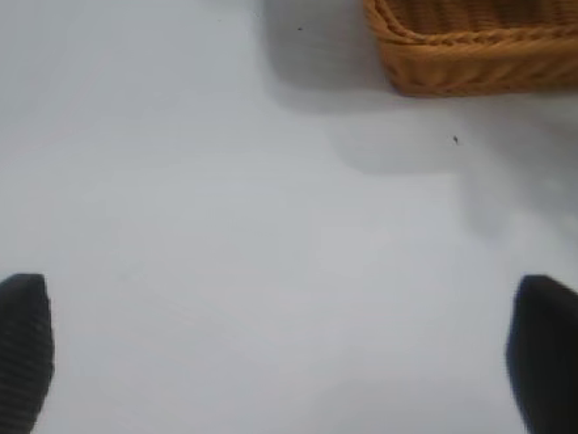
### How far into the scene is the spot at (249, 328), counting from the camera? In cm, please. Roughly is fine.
Approximately 38 cm.

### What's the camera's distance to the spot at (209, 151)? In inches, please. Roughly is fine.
18 in.

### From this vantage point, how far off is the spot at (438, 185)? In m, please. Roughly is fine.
Looks like 0.43 m.

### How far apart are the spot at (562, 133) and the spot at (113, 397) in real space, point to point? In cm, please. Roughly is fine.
Around 33 cm.

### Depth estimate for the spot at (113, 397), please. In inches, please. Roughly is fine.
Its depth is about 14 in.

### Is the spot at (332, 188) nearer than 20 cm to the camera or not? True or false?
false

